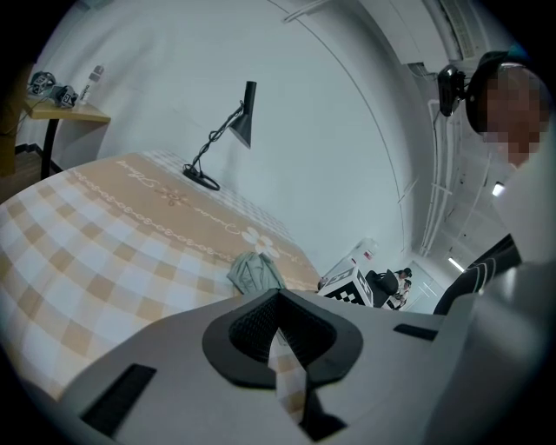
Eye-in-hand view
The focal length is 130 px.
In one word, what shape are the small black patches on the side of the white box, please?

Square

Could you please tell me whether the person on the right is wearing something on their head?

Yes, they are.

When you look at this photo, can you tell me which of the two, pixel (330, 105) or pixel (390, 150), is positioned farther away from the camera that took it?

pixel (390, 150)

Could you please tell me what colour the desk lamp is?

It is black.

I want the one farther from the camera, pixel (316, 114) or the spot at (254, 271).

pixel (316, 114)

